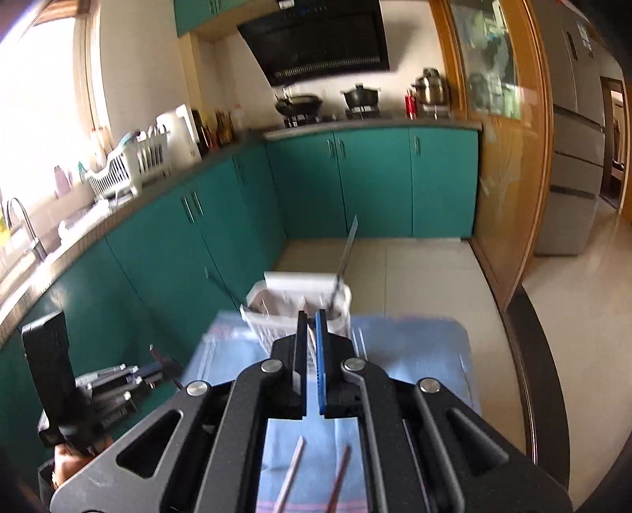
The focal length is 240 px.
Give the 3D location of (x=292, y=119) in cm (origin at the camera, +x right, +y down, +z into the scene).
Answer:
(-12.7, -88.8, 139.8)

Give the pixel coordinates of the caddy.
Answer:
(273, 312)

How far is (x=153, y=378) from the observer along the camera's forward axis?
0.558ft

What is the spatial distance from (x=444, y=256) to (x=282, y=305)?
1.276 metres

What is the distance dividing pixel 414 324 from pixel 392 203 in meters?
1.107

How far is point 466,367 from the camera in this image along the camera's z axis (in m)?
0.323

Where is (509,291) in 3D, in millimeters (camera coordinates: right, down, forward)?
(903, 159, 836)

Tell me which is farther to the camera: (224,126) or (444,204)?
(224,126)

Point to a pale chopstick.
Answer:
(292, 474)

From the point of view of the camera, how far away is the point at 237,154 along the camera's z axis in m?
1.097

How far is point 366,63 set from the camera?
124.3 cm

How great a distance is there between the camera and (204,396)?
6.0 centimetres

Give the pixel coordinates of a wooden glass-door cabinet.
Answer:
[506,158]

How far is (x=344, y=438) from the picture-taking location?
0.277 metres

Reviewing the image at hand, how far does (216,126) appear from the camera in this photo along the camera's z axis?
1.438 meters

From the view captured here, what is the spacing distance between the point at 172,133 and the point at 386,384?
1083 millimetres

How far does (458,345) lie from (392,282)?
90.4 cm

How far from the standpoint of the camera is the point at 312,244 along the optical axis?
5.492ft

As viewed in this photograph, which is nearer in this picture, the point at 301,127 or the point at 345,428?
the point at 345,428

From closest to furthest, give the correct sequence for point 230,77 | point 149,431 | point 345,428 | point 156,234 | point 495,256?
1. point 149,431
2. point 345,428
3. point 156,234
4. point 495,256
5. point 230,77
